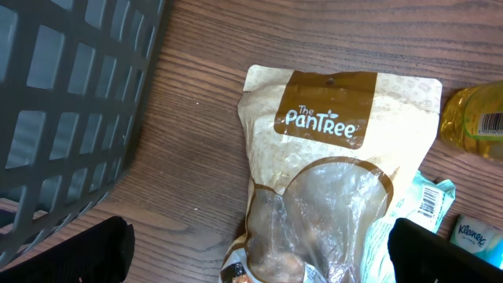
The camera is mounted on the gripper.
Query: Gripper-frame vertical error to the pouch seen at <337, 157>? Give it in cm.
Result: Go 2.5 cm down.
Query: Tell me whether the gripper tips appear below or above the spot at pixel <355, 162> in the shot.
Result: The gripper tips appear below the spot at pixel <355, 162> in the shot.
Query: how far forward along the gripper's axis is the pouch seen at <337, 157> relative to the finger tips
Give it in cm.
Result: Roughly 10.2 cm ahead of the tips.
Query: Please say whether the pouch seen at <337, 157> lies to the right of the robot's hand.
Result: yes
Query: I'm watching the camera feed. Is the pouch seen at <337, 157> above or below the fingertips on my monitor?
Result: In the frame, the pouch seen at <337, 157> is above the fingertips.
